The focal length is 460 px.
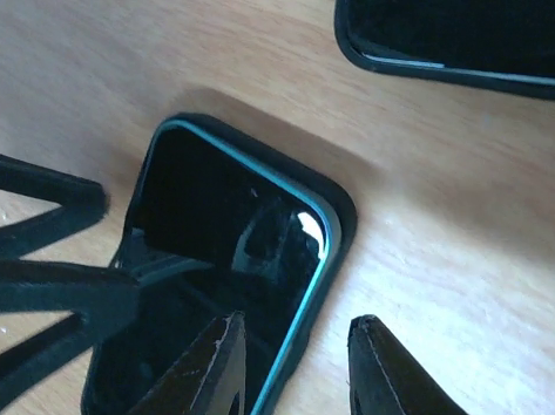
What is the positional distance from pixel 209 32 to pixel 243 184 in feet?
0.18

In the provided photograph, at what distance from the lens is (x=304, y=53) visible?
0.455 ft

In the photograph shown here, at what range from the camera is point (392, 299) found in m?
0.14

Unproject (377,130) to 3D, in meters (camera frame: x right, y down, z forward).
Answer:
(0.029, -0.022, 0.133)

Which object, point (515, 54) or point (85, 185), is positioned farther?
point (85, 185)

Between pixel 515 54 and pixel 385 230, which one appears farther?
pixel 385 230

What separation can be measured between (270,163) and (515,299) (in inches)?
3.14

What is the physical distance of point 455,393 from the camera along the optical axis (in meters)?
0.14

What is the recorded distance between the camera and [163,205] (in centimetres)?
16.0

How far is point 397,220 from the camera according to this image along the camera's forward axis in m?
0.14

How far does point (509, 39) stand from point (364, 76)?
0.134 ft

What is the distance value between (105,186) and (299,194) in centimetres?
9.4

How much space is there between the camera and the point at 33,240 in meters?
0.18

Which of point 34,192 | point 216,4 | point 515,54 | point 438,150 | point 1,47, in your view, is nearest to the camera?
point 515,54

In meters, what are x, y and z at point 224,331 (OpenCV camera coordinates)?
(-0.009, 0.022, 0.084)

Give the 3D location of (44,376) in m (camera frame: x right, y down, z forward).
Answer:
(-0.063, 0.046, 0.130)

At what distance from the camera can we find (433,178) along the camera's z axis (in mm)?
128

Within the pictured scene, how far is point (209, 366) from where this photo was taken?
7.1 centimetres

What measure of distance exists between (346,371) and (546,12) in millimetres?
118

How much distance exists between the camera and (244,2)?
14.4 cm

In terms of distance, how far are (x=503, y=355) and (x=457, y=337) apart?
1.3cm

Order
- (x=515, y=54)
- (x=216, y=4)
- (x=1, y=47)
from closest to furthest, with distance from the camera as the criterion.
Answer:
(x=515, y=54) < (x=216, y=4) < (x=1, y=47)

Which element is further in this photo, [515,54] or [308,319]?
[308,319]
